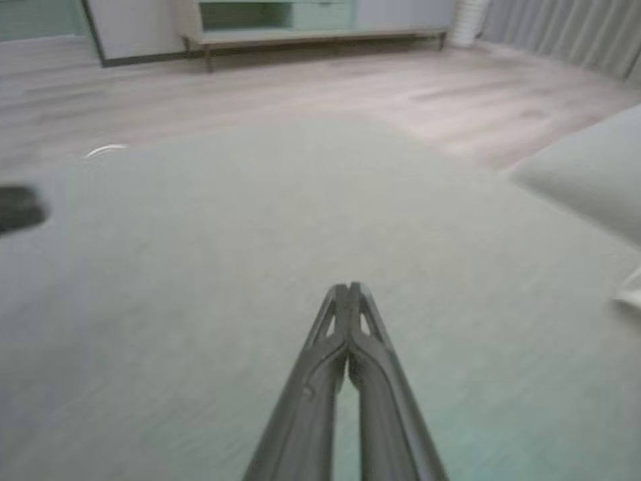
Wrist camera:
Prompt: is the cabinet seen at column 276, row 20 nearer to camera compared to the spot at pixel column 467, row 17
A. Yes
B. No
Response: A.

